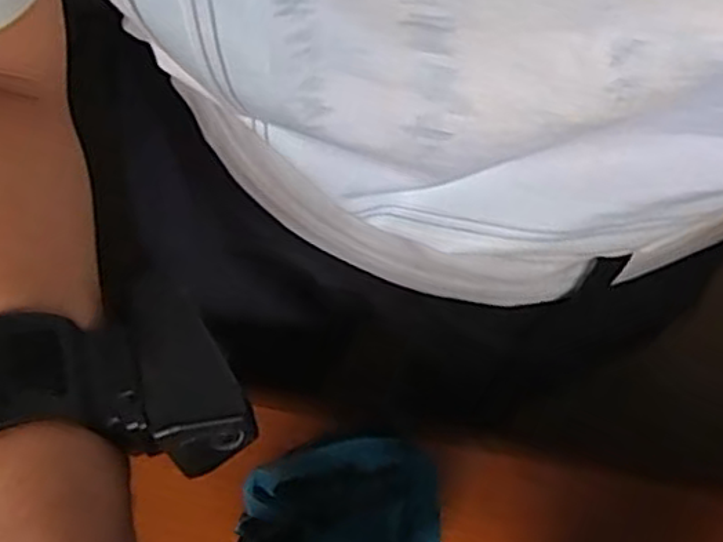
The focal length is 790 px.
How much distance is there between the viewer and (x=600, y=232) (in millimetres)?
305

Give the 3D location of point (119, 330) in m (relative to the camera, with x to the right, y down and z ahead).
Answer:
(-0.082, 0.020, 0.261)

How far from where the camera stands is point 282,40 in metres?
0.233

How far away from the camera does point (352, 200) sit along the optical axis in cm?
31.3

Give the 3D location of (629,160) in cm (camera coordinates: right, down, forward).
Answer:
(9.1, -3.8, 28.4)

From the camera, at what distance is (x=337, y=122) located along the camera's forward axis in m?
0.256

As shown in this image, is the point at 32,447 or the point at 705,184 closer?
the point at 32,447

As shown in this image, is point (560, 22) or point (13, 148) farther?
point (13, 148)

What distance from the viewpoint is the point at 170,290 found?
272 millimetres

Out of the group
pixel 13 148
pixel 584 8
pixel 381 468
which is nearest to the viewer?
pixel 584 8

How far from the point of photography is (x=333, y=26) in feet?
0.763

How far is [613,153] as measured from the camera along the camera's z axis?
284 mm

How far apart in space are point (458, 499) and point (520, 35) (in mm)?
336

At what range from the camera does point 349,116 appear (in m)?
0.254

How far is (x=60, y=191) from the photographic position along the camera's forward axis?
285 mm

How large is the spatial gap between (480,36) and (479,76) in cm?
1.5

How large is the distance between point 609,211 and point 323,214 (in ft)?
0.403

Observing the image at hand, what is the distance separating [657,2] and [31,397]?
0.196 meters

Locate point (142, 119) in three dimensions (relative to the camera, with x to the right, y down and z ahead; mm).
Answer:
(-131, -90, 464)

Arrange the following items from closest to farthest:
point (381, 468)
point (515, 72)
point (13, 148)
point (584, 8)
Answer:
point (584, 8), point (515, 72), point (13, 148), point (381, 468)

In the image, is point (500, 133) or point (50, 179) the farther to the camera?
point (50, 179)

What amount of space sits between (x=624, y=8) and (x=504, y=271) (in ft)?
0.563

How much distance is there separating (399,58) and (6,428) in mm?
156
